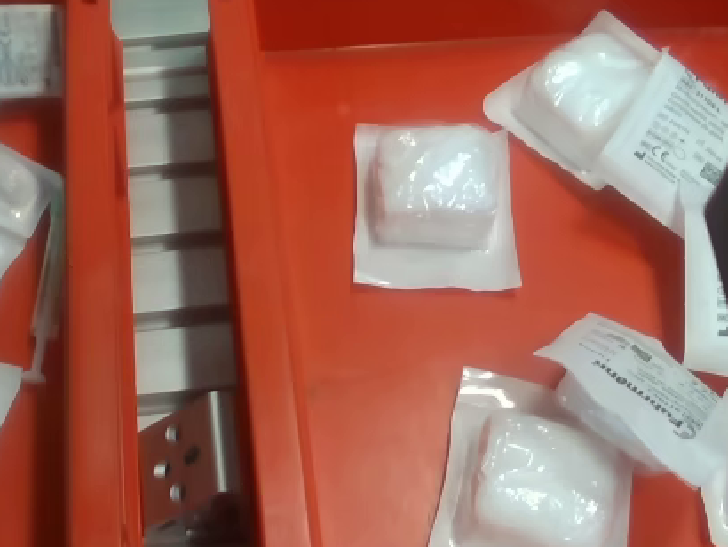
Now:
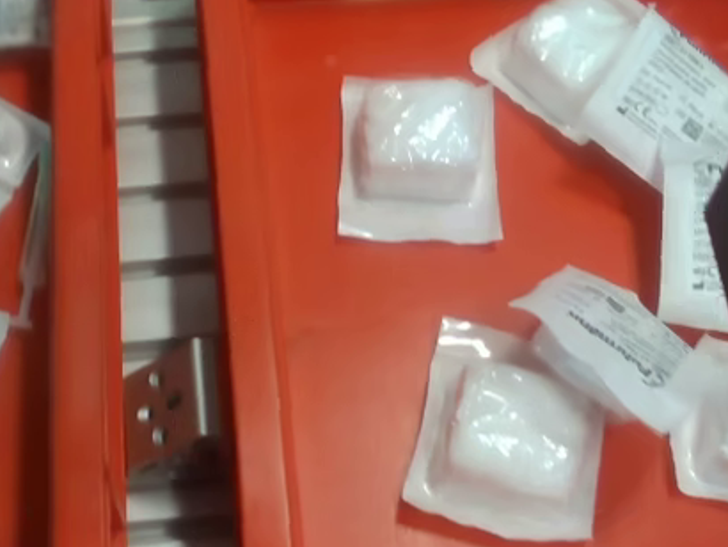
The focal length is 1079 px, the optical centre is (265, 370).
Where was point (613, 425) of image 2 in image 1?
[642, 477]
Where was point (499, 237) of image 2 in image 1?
[518, 284]
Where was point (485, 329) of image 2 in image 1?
[508, 378]
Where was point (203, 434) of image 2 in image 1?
[222, 490]
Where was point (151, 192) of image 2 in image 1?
[164, 242]
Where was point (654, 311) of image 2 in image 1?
[679, 359]
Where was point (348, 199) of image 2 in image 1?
[364, 247]
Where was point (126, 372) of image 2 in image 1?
[142, 426]
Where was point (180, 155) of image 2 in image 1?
[192, 203]
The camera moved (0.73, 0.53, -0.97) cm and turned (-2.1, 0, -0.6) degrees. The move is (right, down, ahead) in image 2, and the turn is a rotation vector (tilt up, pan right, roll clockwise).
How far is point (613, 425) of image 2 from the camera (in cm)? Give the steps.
Match in image 1: (642, 477)
Lens distortion: small
Corrected for the turn = (642, 477) rotated by (2.1, 0, 0.6) degrees = (640, 441)
Parallax in x = 640 - 613 = 27 px
Pixels from centre = 640 - 265 = 375 px
Depth = (focal length · move right - pixels from centre · move ahead) / parallax = (1079 · 0.73 - 375 · (-0.97)) / 27 = (787.67 - (-363.75)) / 27 = 1151.42 / 27 = 42.6 cm
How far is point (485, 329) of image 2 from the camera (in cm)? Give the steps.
Match in image 1: (508, 378)
Lens distortion: small
Corrected for the turn = (508, 378) rotated by (2.1, 0, 0.6) degrees = (508, 341)
Parallax in x = 508 - 485 = 23 px
Pixels from centre = 508 - 265 = 243 px
Depth = (focal length · move right - pixels from centre · move ahead) / parallax = (1079 · 0.73 - 243 · (-0.97)) / 23 = (787.67 - (-235.71)) / 23 = 1023.38 / 23 = 44.5 cm
